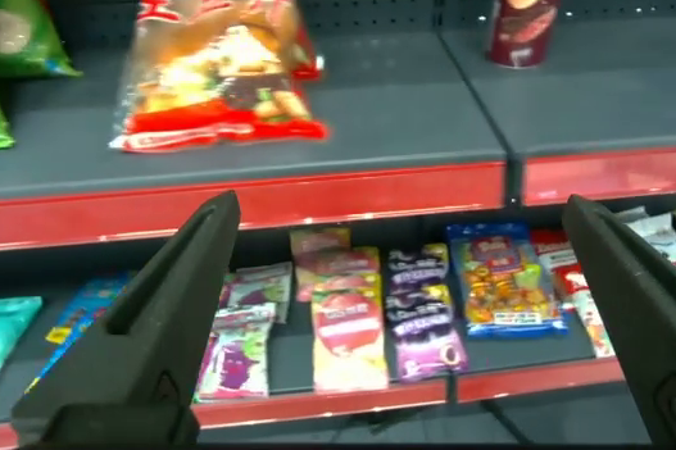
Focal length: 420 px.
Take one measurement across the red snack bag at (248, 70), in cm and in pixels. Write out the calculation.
Physical span ≈ 19.1 cm
Opposite edges: (125, 70), (322, 70)
Span in the image = 322 - 125 = 197 px
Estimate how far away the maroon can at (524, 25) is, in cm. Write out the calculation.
Physical span ≈ 6.2 cm
Opposite edges: (493, 19), (551, 31)
Span in the image = √((551 - 493)² + (31 - 19)²) = 59 px
Depth = focal length × physical span / span in the image = 420 × 6.2 / 59 = 44.1 cm
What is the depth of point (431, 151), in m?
0.35
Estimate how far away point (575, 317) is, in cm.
69.9
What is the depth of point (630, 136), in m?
0.36
